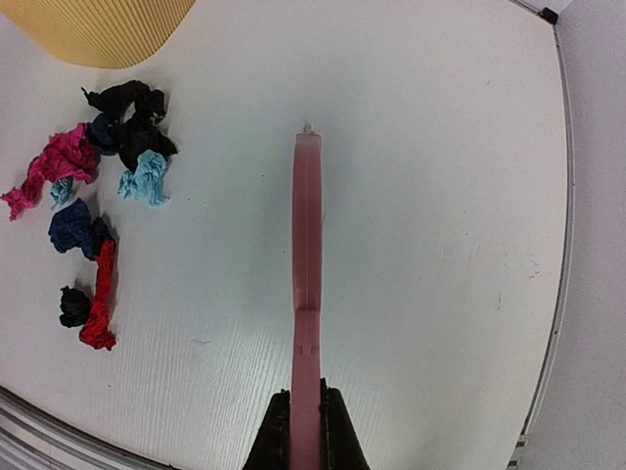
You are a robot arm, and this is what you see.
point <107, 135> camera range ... 278 millimetres.
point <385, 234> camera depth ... 312 millimetres.
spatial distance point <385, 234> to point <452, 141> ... 131 millimetres.
